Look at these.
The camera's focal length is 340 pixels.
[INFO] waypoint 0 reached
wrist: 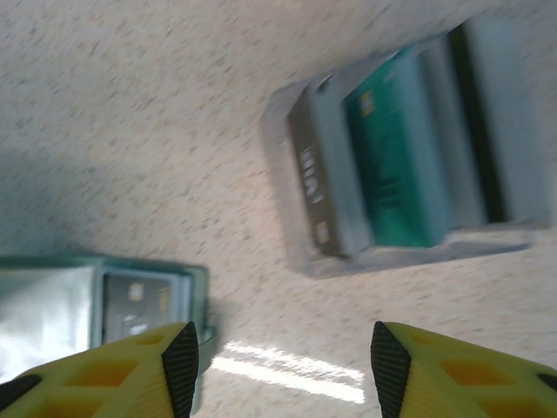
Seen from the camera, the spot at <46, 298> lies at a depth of 24 centimetres.
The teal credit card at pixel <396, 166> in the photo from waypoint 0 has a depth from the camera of 16 centimetres.
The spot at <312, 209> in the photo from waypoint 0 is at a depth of 20 centimetres.
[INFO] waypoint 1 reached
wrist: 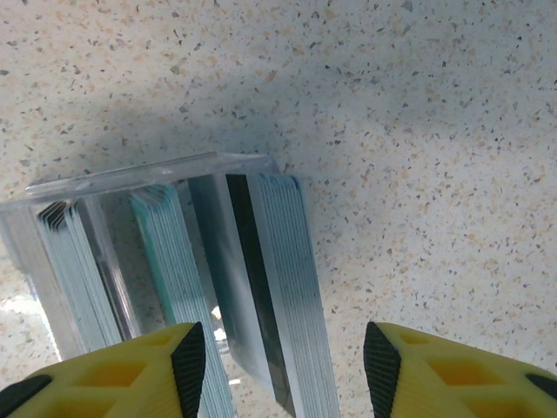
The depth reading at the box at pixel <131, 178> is 16 centimetres.
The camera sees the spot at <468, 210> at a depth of 18 centimetres.
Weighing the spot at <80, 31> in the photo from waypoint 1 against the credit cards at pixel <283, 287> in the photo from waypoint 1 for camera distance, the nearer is the credit cards at pixel <283, 287> in the photo from waypoint 1.
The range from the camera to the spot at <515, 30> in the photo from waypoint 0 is 20 centimetres.
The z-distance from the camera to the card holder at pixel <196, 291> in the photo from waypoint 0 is 23 centimetres.
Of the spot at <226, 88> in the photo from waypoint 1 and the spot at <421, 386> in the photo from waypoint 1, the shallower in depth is the spot at <421, 386> in the photo from waypoint 1.
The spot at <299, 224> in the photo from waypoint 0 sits 23 centimetres from the camera.
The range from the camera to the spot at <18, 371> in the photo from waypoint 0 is 24 centimetres.
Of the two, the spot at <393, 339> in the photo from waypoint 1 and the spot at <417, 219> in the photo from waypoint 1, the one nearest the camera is the spot at <393, 339> in the photo from waypoint 1.
